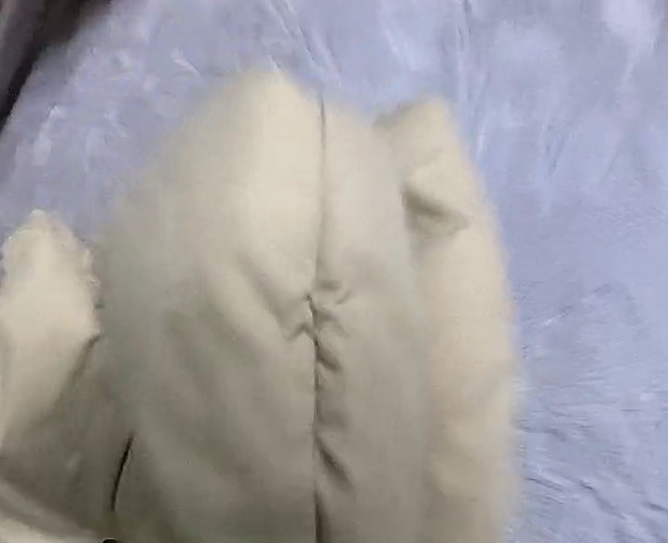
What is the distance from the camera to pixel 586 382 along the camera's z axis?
0.12 m

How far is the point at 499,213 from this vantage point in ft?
0.49

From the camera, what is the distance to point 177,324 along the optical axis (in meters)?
0.09

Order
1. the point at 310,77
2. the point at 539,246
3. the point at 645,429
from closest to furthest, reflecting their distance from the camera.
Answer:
the point at 645,429 → the point at 539,246 → the point at 310,77

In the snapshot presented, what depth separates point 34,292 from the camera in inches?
4.05

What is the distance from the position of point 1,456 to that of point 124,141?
0.23 metres

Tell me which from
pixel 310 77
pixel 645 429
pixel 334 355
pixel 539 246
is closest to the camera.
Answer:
pixel 334 355

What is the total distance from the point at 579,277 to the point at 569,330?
0.01 meters

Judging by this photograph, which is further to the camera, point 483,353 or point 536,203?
point 536,203

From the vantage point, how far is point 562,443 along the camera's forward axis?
11.6 cm

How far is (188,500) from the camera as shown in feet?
0.28

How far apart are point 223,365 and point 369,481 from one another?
2.9 centimetres

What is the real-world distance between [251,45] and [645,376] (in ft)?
0.68

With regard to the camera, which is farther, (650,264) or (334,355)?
(650,264)

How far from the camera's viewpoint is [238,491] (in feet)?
0.27

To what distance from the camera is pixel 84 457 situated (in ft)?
0.33

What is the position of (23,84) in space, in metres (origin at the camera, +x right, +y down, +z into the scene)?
(-0.277, -0.191, 0.455)

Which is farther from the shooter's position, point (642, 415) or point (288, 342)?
point (642, 415)

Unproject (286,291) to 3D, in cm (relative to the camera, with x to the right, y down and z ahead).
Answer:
(-0.7, 0.3, 8.7)

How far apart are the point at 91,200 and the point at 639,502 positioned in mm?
300

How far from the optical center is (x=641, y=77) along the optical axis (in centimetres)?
13.3

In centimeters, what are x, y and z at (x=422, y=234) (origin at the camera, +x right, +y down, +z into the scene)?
(1.6, -0.7, 10.2)
